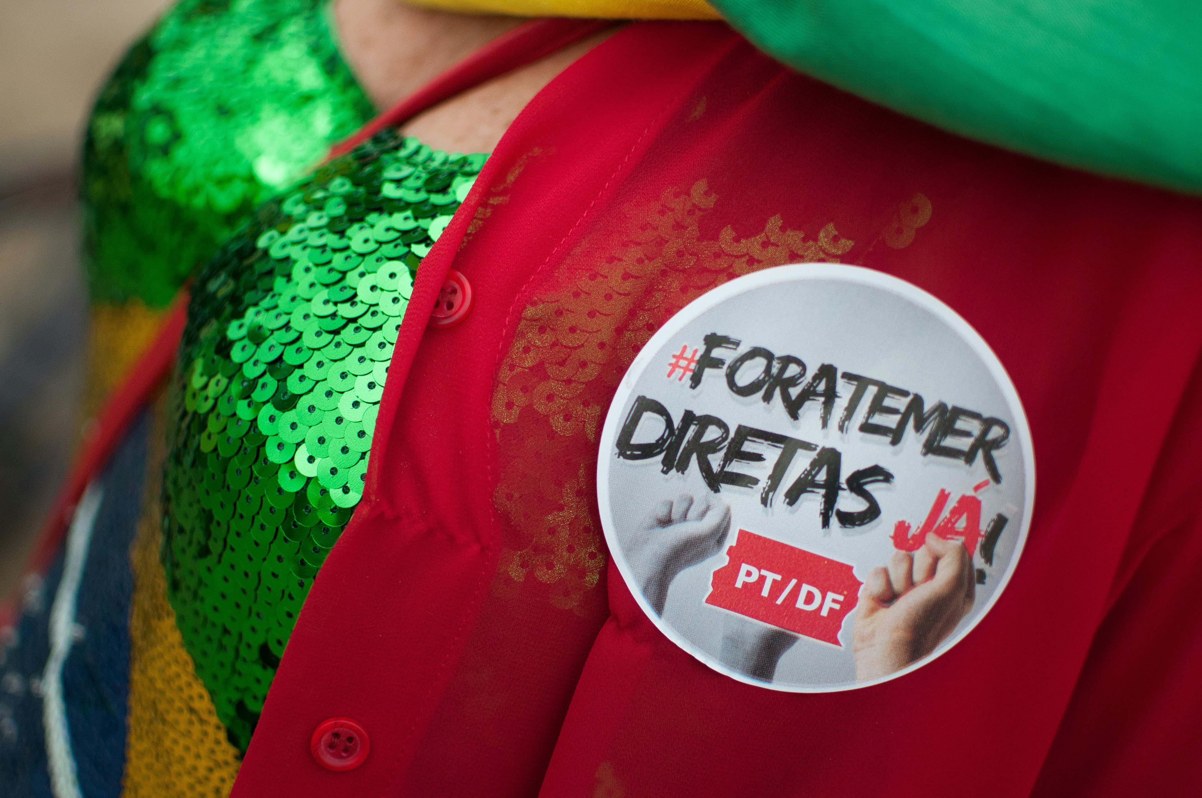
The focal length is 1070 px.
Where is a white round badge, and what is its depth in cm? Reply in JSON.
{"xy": [814, 476], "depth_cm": 20.5}
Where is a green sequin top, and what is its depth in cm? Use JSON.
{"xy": [287, 400], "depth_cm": 22.2}
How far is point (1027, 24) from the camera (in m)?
0.175
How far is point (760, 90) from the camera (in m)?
0.225
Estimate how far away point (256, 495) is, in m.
0.222
